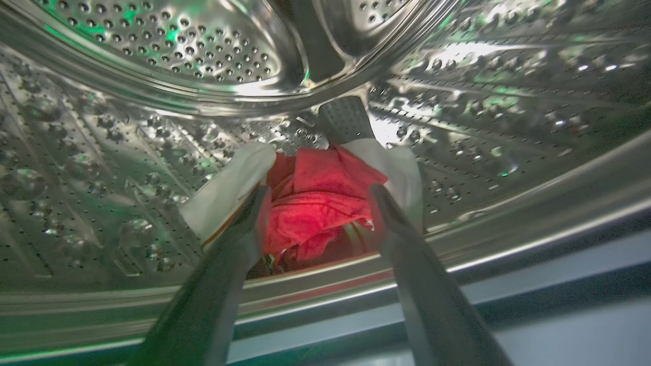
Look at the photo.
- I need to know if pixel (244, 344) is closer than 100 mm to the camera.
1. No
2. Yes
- 1.
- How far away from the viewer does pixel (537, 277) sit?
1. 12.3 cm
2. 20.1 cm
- 1.
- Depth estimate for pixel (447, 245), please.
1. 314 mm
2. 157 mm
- 2.
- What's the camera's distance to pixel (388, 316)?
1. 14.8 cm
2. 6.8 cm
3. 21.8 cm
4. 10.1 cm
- 1.
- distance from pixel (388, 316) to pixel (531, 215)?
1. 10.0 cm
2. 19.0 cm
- 1.
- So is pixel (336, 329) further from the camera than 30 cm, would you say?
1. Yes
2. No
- 2.
